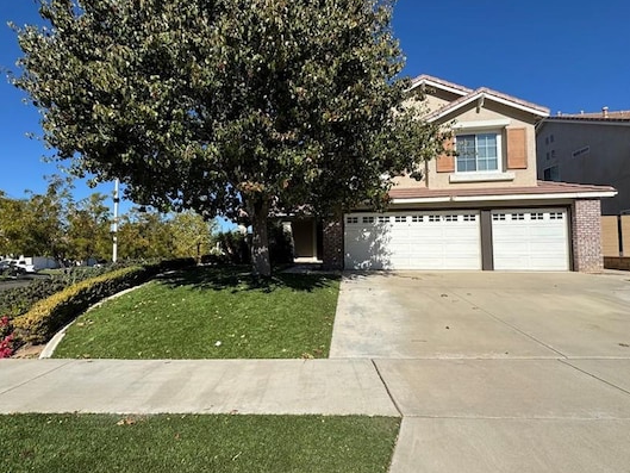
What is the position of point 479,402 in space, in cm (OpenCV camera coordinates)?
(172, 174, 480)

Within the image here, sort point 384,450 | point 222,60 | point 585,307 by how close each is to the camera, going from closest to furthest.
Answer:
point 384,450, point 222,60, point 585,307

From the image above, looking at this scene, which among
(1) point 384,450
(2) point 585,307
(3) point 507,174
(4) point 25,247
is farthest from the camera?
(4) point 25,247

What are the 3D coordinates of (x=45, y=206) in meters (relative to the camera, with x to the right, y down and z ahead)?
(-13.69, -1.51, 22.01)

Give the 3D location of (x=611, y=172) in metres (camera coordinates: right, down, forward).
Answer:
(13.73, -3.00, 21.21)

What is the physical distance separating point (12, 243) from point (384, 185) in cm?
2033

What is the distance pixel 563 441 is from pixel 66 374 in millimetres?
5923

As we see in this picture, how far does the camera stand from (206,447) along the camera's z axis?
12.1ft

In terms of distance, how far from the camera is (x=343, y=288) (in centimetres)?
1222

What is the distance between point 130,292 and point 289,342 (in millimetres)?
5604

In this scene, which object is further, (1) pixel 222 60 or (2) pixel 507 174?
(2) pixel 507 174

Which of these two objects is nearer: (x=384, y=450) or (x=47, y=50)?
(x=384, y=450)

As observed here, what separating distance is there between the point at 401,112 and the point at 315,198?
10.6 feet

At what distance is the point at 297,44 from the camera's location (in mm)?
7993

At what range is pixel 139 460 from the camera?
3.48m

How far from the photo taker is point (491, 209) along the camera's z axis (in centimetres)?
1679

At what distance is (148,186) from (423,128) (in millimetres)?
7052

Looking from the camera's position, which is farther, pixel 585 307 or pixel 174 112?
pixel 585 307

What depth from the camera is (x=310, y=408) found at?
461cm

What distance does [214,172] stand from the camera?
9.07 meters

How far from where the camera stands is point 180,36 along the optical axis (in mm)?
7677

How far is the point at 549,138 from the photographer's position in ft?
84.9

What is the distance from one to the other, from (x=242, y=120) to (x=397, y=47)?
4.22 meters
